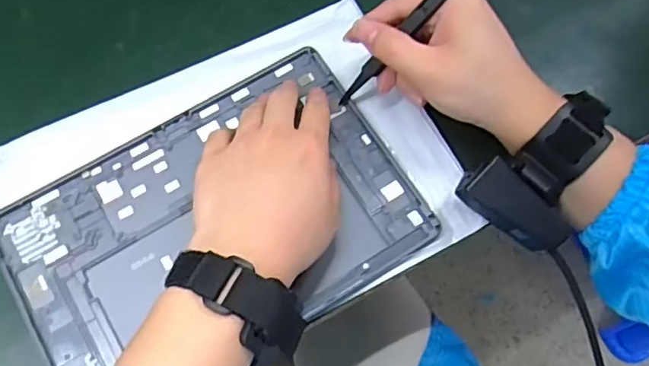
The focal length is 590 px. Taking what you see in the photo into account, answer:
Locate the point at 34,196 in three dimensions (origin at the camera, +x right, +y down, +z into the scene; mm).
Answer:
(-195, 9, 388)

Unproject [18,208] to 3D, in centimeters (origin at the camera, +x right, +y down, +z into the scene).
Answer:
(-20.4, 1.7, 38.5)

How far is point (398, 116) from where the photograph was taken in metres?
0.42

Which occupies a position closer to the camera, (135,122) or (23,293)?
(23,293)

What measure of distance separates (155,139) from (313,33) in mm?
141

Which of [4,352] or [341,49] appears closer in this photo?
[4,352]

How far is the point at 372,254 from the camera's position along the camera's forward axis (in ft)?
1.27

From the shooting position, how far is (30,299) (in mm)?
367

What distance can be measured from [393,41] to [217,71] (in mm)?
132

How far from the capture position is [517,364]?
3.568 ft

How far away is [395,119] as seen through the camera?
1.372ft

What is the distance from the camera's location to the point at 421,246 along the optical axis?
0.39m

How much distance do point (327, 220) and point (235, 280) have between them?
0.08m

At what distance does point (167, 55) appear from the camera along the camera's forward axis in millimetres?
437

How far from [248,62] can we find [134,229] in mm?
145

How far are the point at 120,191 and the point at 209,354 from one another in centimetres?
17.2

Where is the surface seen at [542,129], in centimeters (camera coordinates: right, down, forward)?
(13.3, -3.2, 35.9)

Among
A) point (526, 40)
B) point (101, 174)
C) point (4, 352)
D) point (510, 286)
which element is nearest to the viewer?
point (4, 352)

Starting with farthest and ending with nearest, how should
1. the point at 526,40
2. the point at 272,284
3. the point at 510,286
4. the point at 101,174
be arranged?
the point at 510,286
the point at 526,40
the point at 101,174
the point at 272,284

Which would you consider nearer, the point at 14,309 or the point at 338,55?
the point at 14,309

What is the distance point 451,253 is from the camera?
116.4 cm

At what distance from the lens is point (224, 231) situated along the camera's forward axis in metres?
0.29

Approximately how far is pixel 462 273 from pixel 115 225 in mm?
879
